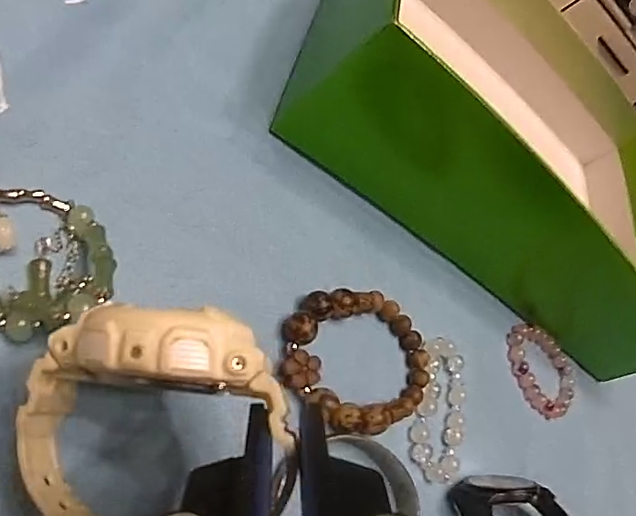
1. Who is nearer to the camera, the spot at pixel (123,92) or the cream watch near (154,351)? Reply in plain English.
It looks like the cream watch near (154,351) is nearer.
2. What depth does the camera see the spot at pixel (325,142) at? Roughly is fine. Reply in plain English.
219 mm or so.
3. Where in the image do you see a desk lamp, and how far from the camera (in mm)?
I can't spot any desk lamp.
4. I want the depth gap: how far behind the spot at pixel (48,18) is the spot at pixel (618,57)? Roughly is fine. Reply in plain English.
The spot at pixel (618,57) sits 1757 mm further back.
